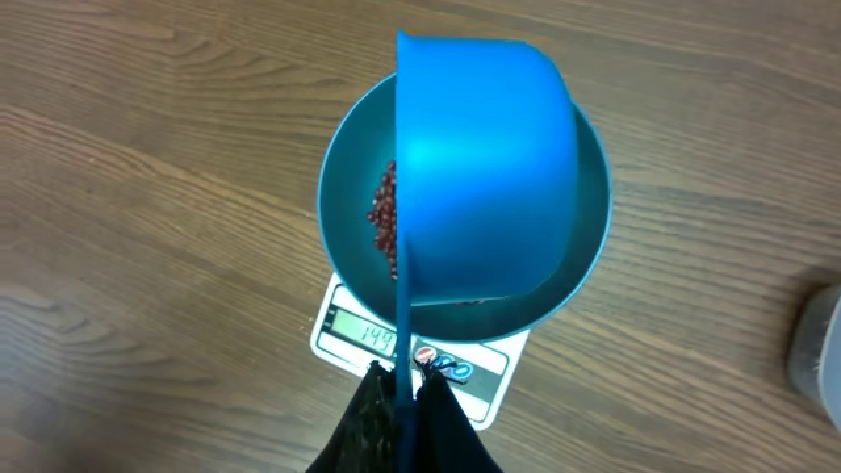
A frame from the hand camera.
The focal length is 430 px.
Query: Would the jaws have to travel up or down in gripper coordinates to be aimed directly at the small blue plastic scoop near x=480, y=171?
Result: up
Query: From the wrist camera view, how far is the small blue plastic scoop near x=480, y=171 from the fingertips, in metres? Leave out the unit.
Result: 0.051
